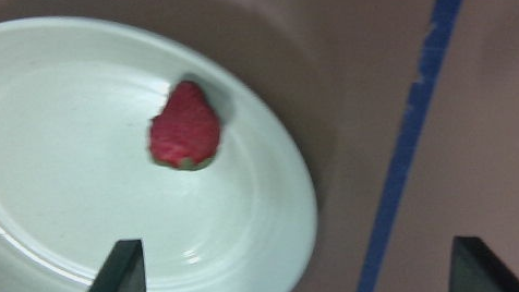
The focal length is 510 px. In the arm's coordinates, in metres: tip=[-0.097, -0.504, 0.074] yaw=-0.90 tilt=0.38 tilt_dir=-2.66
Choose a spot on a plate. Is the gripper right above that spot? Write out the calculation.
Plate: at (28, 171)
Spot straight below the gripper: (300, 118)
Gap right in the picture ~ -0.130 m
Gap up in the picture ~ -0.030 m
Picture right, in the arm's axes = (cos(yaw), sin(yaw)) = (cos(-0.90), sin(-0.90)) = (0.622, -0.783)
Picture up, in the arm's axes = (-sin(yaw), cos(yaw)) = (0.783, 0.622)
Move = gap right * picture right + gap up * picture up = -0.130 * (0.622, -0.783) + (-0.030) * (0.783, 0.622) = (-0.104, 0.083) m
New position = tip + move = (-0.097, -0.504) + (-0.104, 0.083) = (-0.201, -0.421) m
Length of the move = sqrt((-0.104)**2 + 0.083**2) = 0.133 m
Lined up (within 0.02 m)? 0.133 >= 0.02, so no
